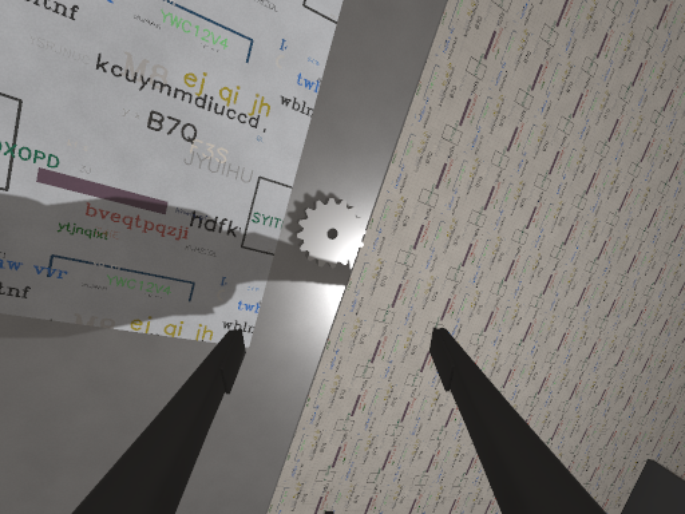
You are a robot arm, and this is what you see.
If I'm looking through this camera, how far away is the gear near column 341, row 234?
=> 0.164 meters, roughly.
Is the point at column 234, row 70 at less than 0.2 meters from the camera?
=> yes
